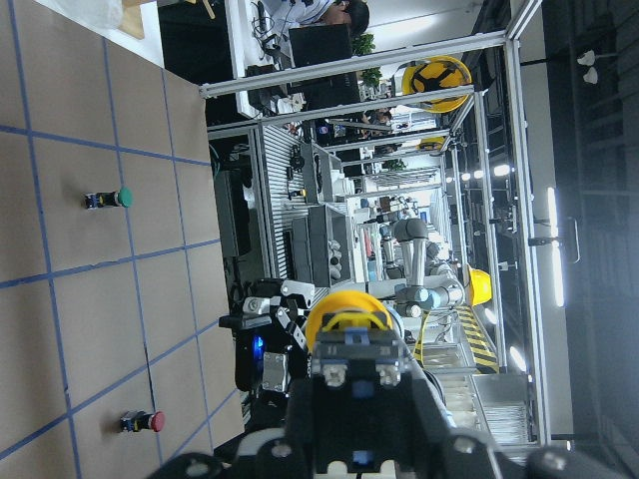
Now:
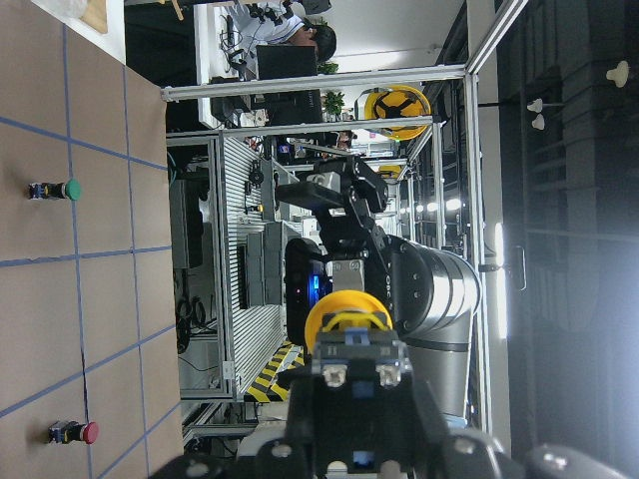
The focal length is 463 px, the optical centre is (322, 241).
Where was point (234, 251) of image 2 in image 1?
[280, 237]
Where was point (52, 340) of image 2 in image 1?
[118, 338]
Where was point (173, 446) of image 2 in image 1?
[234, 427]
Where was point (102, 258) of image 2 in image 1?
[156, 258]
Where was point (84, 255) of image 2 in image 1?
[140, 256]
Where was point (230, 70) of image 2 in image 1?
[264, 57]
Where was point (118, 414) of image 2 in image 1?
[182, 401]
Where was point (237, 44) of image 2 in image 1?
[269, 29]
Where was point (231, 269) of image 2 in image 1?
[278, 255]
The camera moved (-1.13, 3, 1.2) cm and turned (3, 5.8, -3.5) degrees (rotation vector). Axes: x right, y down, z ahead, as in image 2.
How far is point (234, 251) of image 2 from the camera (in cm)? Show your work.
In image 1: (280, 237)
Lens distortion: small
Corrected for the turn = (280, 237) rotated by (-3, -5.8, 3.5) degrees = (232, 257)
Parallax in y = 257 - 251 = 6 px, too small to triangulate
Estimated depth ≈ 211.4 cm
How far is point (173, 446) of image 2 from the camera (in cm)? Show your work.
In image 1: (234, 427)
Lens distortion: small
Corrected for the turn = (234, 427) rotated by (-3, -5.8, 3.5) degrees = (169, 454)
Parallax in y = 454 - 446 = 8 px, too small to triangulate
Estimated depth ≈ 136.5 cm
